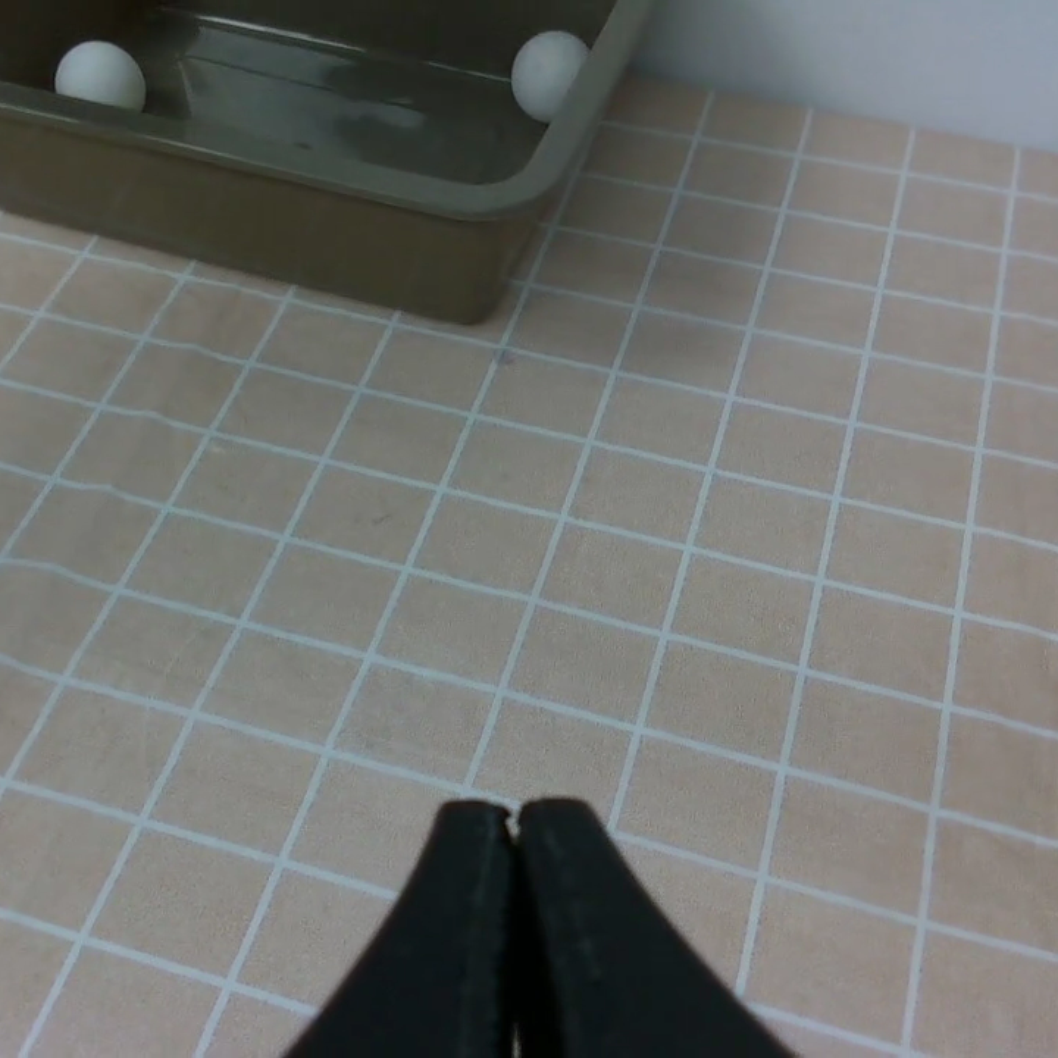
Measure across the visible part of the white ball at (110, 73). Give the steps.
True span ≈ 3.8 cm
Edges: (60, 63), (144, 81)
Apparent span = √((144 - 60)² + (81 - 63)²) = 86 px
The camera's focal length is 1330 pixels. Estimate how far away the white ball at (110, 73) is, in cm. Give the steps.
Depth = focal length × true span / apparent span = 1330 × 3.8 / 86 = 58.8 cm
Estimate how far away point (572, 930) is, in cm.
9.1
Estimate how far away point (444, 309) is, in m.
0.553
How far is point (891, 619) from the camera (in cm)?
47.2
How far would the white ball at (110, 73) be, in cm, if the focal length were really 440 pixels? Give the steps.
Depth = focal length × true span / apparent span = 440 × 3.8 / 86 = 19.4 cm
